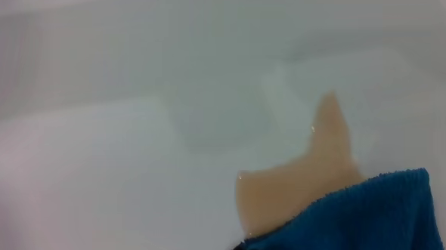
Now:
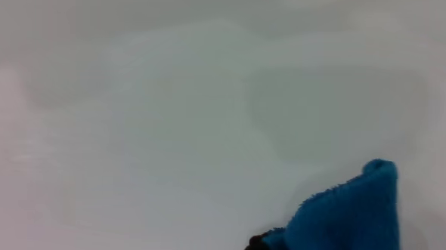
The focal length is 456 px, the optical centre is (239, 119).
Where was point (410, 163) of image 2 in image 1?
out of view
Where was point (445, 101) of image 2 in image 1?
out of view
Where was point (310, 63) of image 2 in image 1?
out of view
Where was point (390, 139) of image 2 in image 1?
out of view
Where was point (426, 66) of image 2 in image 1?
out of view
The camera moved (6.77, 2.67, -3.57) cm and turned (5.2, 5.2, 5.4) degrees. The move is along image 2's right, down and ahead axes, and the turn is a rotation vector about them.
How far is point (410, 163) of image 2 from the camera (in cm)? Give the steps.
In image 1: out of view, so can't triangulate
Depth by eye ≈ 24.0 cm
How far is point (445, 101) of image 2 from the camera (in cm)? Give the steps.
In image 1: out of view, so can't triangulate
Depth by eye ≈ 25.8 cm
